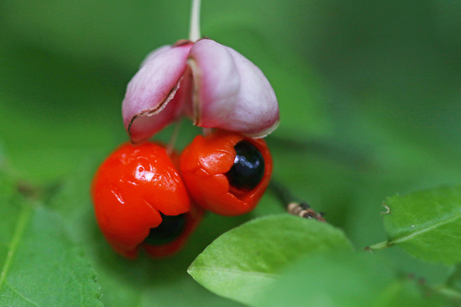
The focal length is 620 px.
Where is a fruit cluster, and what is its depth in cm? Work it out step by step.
Pixel: (203, 167)
Opposite edges: (125, 256), (240, 55)
Apparent size = √((240 - 125)² + (256 - 55)²) = 232 px
Actual size ≈ 1.4 cm
Distance from the camera = focal length × actual size / apparent size = 620 × 1.4 / 232 = 3.7 cm
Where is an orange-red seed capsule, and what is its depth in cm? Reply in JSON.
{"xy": [215, 169], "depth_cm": 3.8}
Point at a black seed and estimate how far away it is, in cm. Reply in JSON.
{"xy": [246, 167], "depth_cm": 3.8}
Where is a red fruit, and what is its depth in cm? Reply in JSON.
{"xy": [142, 201], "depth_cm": 3.9}
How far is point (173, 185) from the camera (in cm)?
3.9
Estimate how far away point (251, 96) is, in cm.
3.7
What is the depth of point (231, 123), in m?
0.038
